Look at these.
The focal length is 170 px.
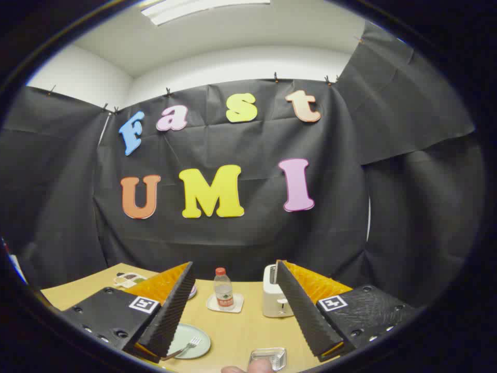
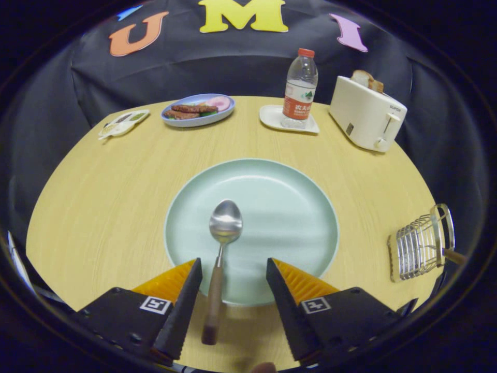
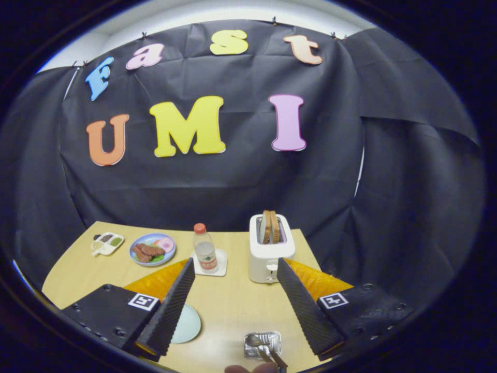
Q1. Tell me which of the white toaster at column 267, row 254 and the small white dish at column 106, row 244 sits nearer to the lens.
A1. Closer: the white toaster

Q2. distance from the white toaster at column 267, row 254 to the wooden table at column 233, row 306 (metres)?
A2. They're about 0.212 metres apart.

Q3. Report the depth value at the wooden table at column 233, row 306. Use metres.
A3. I'd estimate 0.344 metres.

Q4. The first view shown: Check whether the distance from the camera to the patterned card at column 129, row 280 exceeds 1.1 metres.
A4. No.

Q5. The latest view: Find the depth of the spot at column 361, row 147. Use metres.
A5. Estimated at 0.687 metres.

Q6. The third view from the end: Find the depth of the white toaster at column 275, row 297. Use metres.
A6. Roughly 0.356 metres.

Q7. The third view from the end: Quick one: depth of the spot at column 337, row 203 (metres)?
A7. Approximately 0.777 metres.

